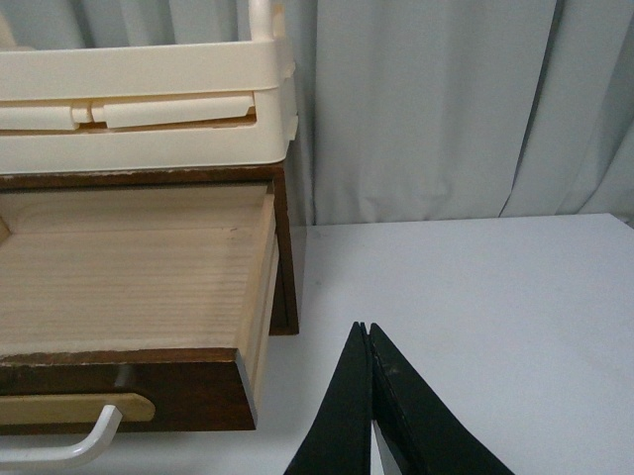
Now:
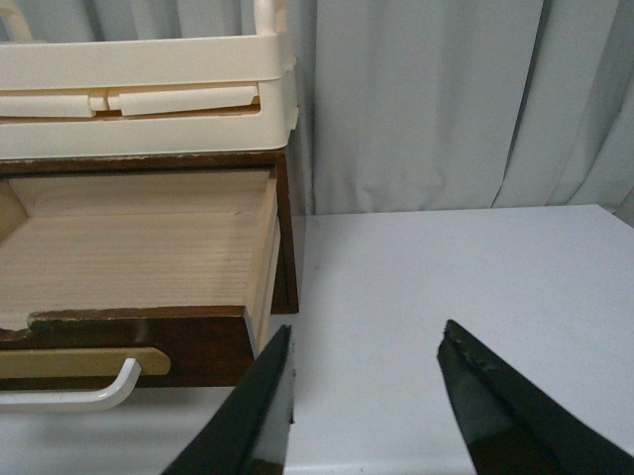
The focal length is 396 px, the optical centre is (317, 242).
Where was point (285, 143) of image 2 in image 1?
[283, 157]
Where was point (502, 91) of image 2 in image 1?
[512, 96]
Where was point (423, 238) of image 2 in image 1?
[429, 250]
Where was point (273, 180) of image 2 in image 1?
[271, 196]
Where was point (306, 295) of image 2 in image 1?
[307, 313]
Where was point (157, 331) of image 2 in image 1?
[138, 375]
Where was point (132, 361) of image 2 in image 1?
[111, 409]
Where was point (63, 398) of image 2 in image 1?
[31, 455]
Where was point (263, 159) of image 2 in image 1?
[259, 174]
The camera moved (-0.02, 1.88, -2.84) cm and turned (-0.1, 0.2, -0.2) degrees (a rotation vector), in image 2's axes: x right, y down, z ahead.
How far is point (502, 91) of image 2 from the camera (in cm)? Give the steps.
In image 1: (512, 96)
Lens distortion: small
With the camera's turn undone = (512, 96) rotated by (0.1, -0.2, 0.2) degrees = (511, 96)
Shift in x = 511 - 502 = 9 px, too small to triangulate
Depth ~ 60.3 cm
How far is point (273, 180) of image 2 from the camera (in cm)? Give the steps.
In image 1: (271, 196)
Lens distortion: small
With the camera's turn undone = (271, 196) rotated by (0.1, -0.2, 0.2) degrees = (270, 195)
Shift in y = 195 - 180 = 15 px
Pixels from centre = 195 - 242 = -47 px
Depth = (focal length * move down - pixels from centre * move ahead) / shift = (396 * 1.88 - (-47) * (-2.84)) / 15 = (744.48 - 133.48) / 15 = 611 / 15 = 40.7 cm
